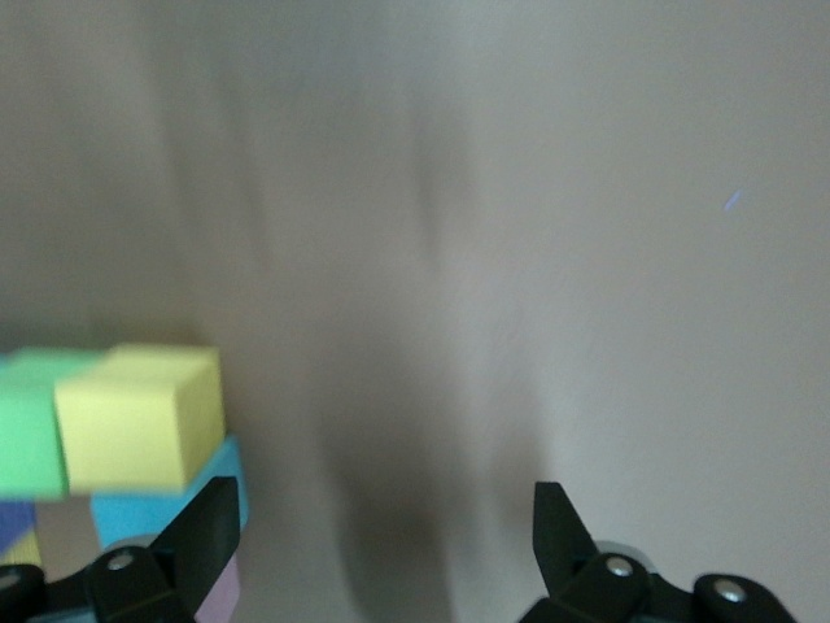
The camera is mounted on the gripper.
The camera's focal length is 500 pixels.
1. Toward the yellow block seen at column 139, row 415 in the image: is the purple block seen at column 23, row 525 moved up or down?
Up
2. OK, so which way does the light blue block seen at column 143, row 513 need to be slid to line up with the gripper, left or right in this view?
Right
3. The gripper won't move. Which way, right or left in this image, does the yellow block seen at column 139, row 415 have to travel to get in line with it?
Right
